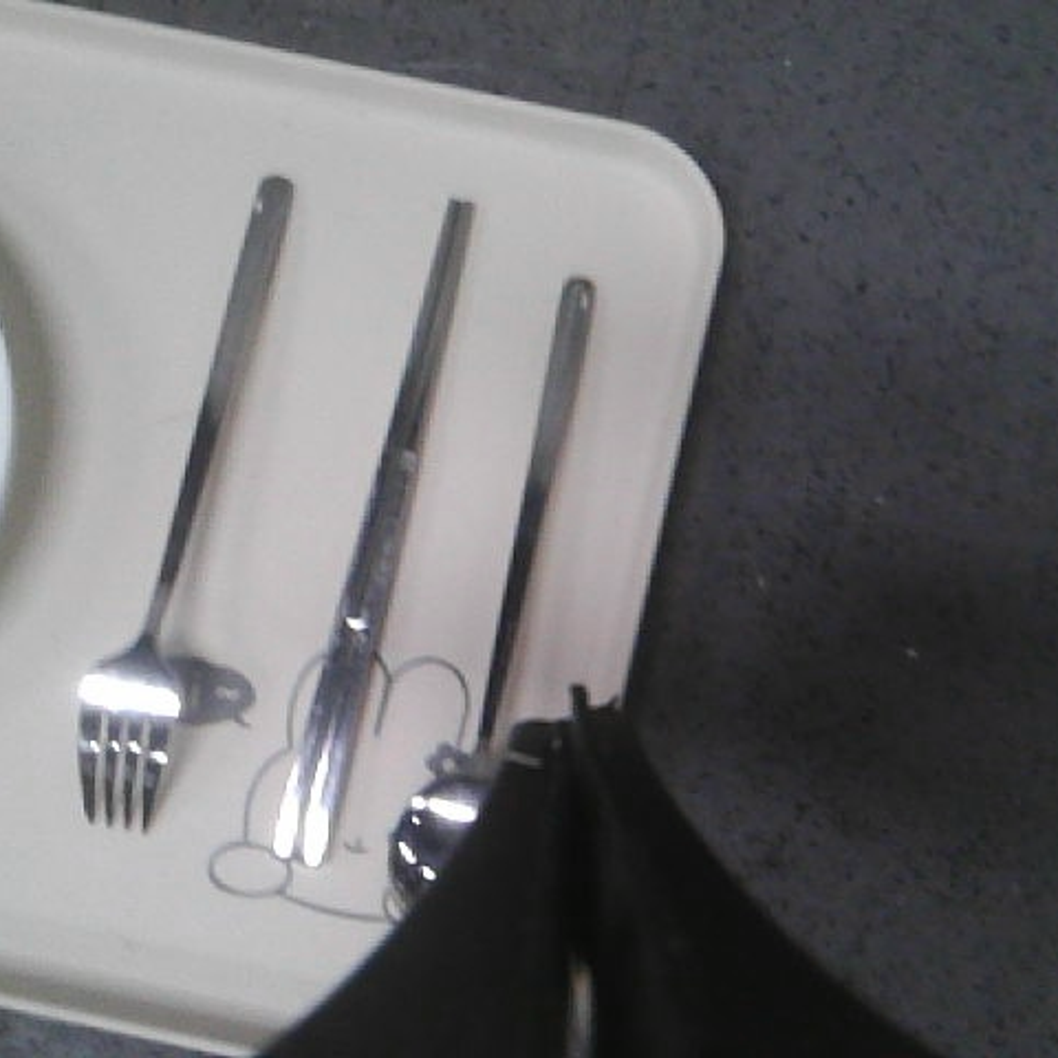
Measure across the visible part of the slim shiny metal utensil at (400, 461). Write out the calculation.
Physical size ≈ 18.4 cm
Edge pixels: (297, 855), (469, 203)
Size in the image = √((469 − 297)² + (855 − 203)²) = 674 px
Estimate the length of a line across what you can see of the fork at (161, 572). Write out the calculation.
Physical size ≈ 17.6 cm
Edge pixels: (102, 812), (258, 186)
Size in the image = √((258 − 102)² + (812 − 186)²) = 645 px
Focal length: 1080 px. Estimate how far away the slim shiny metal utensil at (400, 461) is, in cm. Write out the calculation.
Distance from the camera = focal length × physical size / size in the image = 1080 × 18.4 / 674 = 29.5 cm
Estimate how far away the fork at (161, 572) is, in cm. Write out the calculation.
Distance from the camera = focal length × physical size / size in the image = 1080 × 17.6 / 645 = 29.5 cm
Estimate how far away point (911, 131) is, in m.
0.32
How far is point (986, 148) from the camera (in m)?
0.32
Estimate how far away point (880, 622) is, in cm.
29.9
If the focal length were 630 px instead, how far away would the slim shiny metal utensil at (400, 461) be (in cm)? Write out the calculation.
Distance from the camera = focal length × physical size / size in the image = 630 × 18.4 / 674 = 17.2 cm
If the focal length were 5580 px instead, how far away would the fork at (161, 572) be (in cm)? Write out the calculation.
Distance from the camera = focal length × physical size / size in the image = 5580 × 17.6 / 645 = 152.3 cm
